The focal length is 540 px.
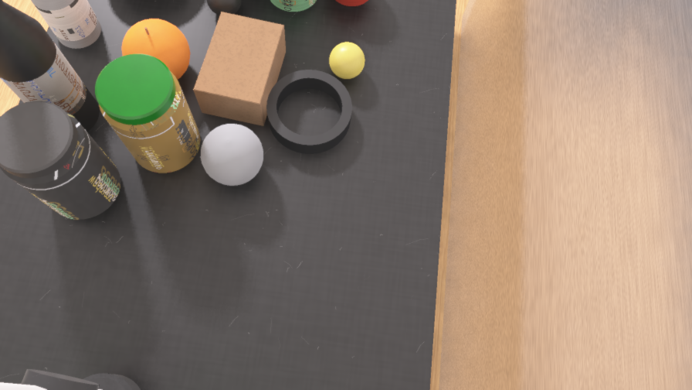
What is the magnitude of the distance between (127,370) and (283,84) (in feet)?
1.139

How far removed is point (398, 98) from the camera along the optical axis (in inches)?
26.10

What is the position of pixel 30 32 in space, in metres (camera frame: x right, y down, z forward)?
(-0.283, -0.145, 0.486)

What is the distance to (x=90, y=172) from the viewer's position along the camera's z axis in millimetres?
522

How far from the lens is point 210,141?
56.1cm

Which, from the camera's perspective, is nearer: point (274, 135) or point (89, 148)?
point (89, 148)

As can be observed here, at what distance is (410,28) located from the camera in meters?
0.701

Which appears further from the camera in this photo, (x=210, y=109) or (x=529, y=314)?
(x=529, y=314)

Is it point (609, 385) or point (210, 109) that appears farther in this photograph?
point (210, 109)

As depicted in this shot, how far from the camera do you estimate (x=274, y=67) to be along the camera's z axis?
62.7 cm

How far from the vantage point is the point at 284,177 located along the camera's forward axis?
2.026 ft

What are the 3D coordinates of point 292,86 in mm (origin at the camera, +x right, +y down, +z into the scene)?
(-64, -129, 643)

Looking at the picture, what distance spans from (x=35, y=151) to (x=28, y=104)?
0.049m

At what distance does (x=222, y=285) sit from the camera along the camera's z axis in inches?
22.47

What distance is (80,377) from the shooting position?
1.743 feet

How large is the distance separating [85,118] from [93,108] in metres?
0.017

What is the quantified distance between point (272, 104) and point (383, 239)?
0.200 m
